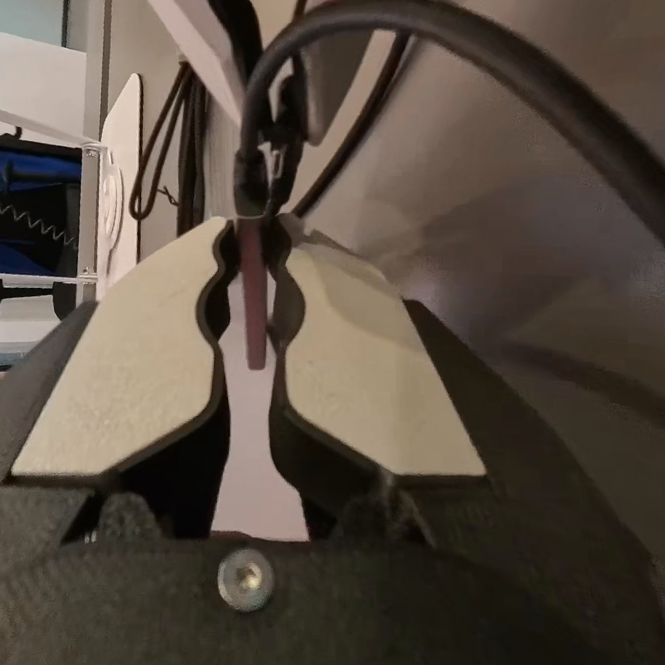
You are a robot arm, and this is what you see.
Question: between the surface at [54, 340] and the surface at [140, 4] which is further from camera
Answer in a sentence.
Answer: Comparing the surface at [140, 4] and the surface at [54, 340], the more distant object is the surface at [140, 4].

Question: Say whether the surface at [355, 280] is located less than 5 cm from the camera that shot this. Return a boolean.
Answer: False

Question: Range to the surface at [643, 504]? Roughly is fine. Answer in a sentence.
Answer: The surface at [643, 504] has a depth from the camera of 10 cm.

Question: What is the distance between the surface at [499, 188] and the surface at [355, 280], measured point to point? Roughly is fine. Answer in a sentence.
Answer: A string stretched from the surface at [499, 188] to the surface at [355, 280] would measure 4 cm.

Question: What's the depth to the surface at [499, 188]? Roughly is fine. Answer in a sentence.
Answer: As far as I can tell, the surface at [499, 188] is 11 cm from the camera.

